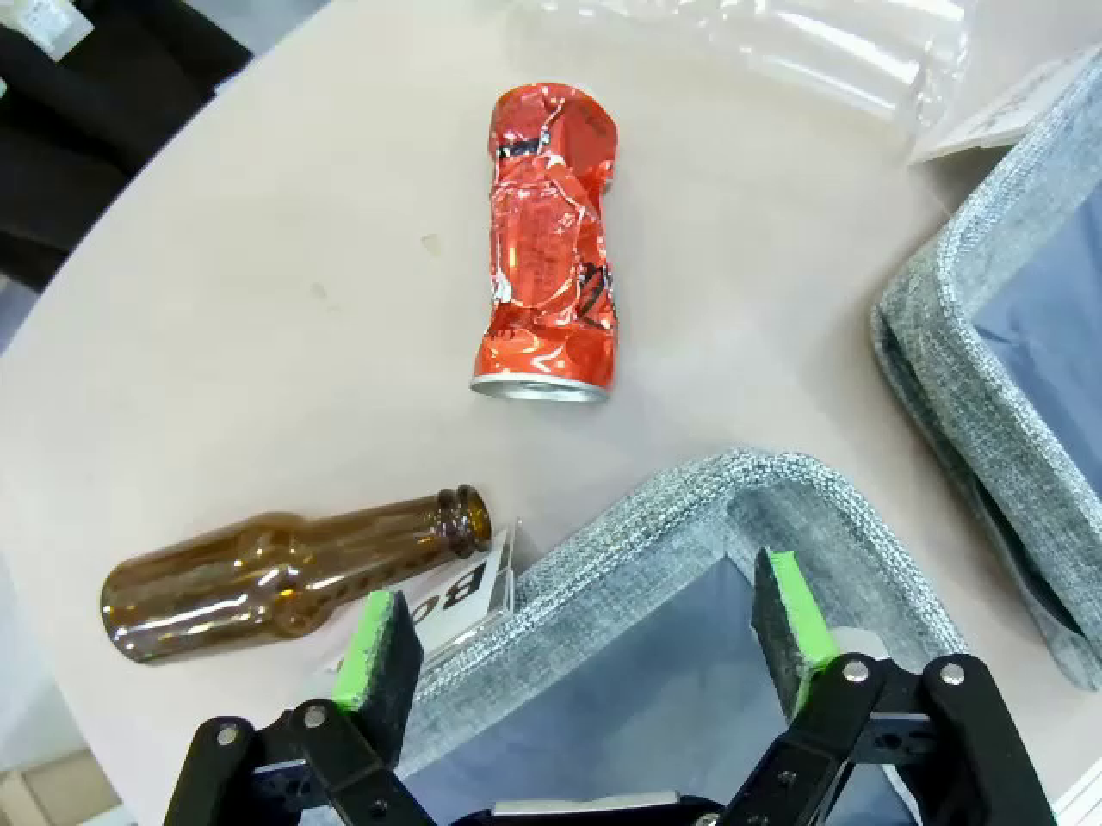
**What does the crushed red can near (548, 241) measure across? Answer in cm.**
4.3

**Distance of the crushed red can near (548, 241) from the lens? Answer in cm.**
21.9

